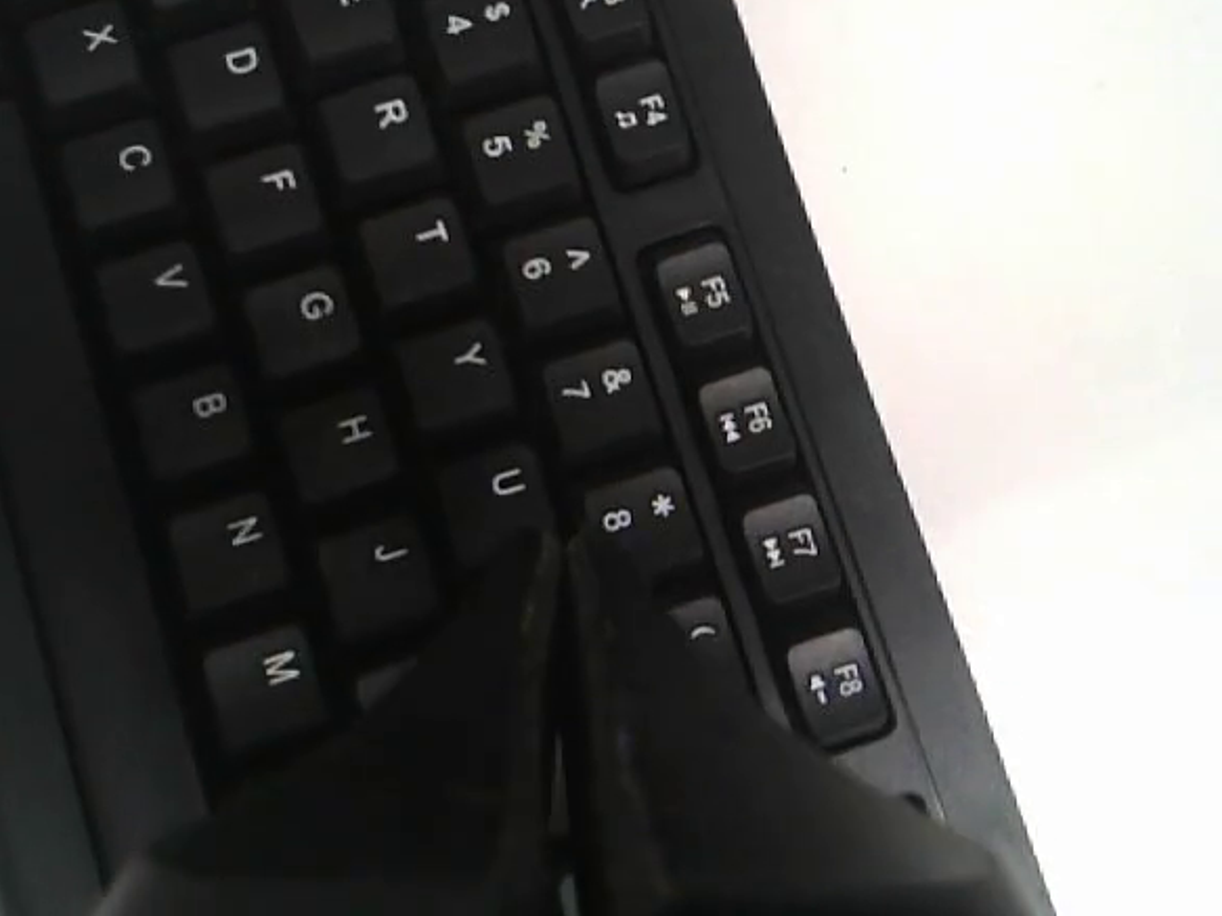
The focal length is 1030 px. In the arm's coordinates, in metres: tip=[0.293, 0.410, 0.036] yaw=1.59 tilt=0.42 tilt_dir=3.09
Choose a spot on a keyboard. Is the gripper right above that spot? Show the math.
Keyboard: at (353, 265)
Where the gripper would land: (551, 620)
Gap right in the picture ~ -0.030 m
Gap up in the picture ~ 0.052 m
Picture right, in the arm's axes = (cos(yaw), sin(yaw)) = (cos(1.59), sin(1.59)) = (-0.019, 1.000)
Picture up, in the arm's axes = (-sin(yaw), cos(yaw)) = (-1.000, -0.019)
Move = gap right * picture right + gap up * picture up = -0.030 * (-0.019, 1.000) + 0.052 * (-1.000, -0.019) = (-0.051, -0.031) m
Target = tip + move = (0.293, 0.410) + (-0.051, -0.031) = (0.242, 0.379) m
Distance to move = sqrt((-0.051)**2 + (-0.031)**2) = 0.060 m
Lined up (within 0.02 m)? 0.060 >= 0.02, so no
